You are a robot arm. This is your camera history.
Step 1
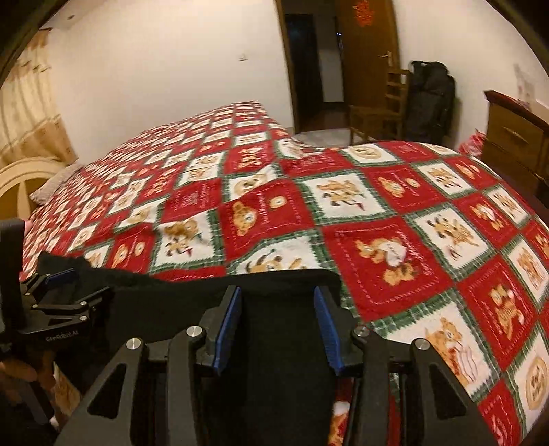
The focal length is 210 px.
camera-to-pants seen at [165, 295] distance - 14.2 cm.
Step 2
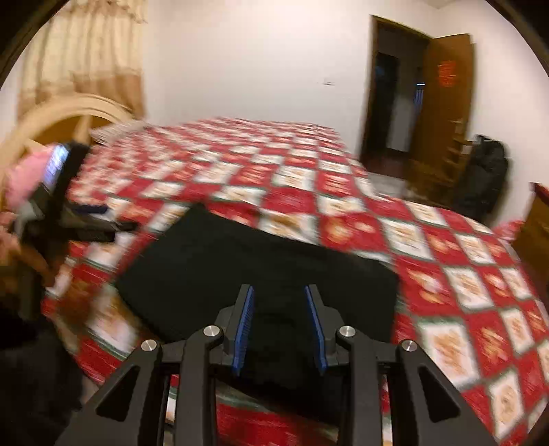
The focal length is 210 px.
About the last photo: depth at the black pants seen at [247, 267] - 20.3 cm.
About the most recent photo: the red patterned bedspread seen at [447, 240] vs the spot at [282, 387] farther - The red patterned bedspread seen at [447, 240].
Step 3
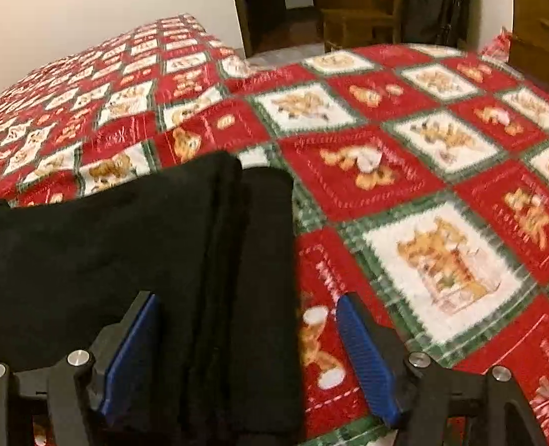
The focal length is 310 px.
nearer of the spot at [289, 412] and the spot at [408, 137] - The spot at [289, 412].
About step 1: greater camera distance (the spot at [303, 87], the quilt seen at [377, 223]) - The spot at [303, 87].
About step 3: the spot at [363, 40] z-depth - 165.4 cm.
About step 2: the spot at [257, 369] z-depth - 12.5 cm.
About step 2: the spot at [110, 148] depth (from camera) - 94.4 cm.
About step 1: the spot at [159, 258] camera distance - 21.5 cm.
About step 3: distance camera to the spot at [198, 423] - 8.9 cm.
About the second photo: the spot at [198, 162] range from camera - 57.2 cm.
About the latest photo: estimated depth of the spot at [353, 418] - 9.7 cm.
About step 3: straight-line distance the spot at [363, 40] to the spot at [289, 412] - 206.0 cm.
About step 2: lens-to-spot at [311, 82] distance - 185.1 cm.
